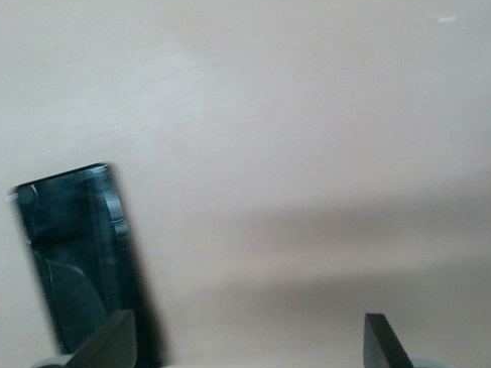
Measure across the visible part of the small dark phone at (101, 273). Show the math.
Actual span ~ 7.1 cm
Endpoints: (43, 292), (135, 263)
Apparent span = sqrt((135 - 43)**2 + (292 - 263)**2) = 96 px
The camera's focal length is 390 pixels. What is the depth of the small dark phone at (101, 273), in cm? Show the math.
Depth = focal length * actual span / apparent span = 390 * 7.1 / 96 = 28.8 cm
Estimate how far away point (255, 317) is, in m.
0.291
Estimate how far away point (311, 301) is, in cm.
29.0
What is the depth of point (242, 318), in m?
0.291
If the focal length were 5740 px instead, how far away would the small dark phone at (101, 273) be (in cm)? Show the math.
Depth = focal length * actual span / apparent span = 5740 * 7.1 / 96 = 424.5 cm
